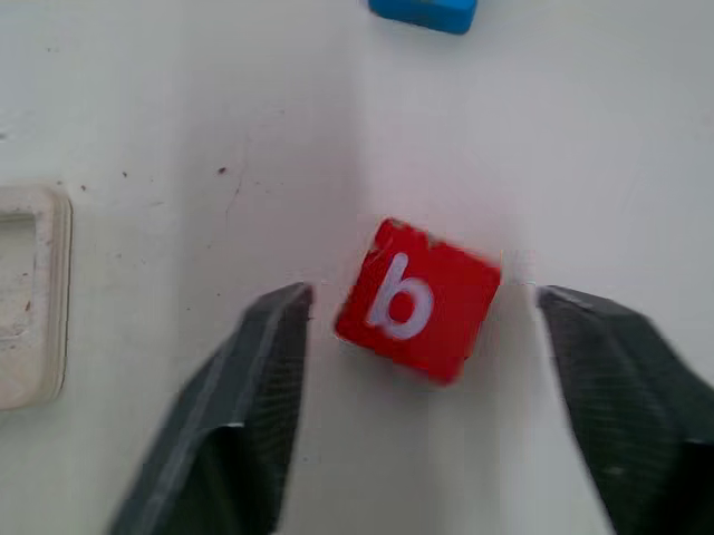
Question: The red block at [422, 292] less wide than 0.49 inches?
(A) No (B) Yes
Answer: A

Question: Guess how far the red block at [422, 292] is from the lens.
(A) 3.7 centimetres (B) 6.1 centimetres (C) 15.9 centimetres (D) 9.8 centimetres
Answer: D

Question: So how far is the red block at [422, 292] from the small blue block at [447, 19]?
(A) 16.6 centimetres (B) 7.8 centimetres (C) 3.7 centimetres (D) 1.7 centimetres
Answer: B

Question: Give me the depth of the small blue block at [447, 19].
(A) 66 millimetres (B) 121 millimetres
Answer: B

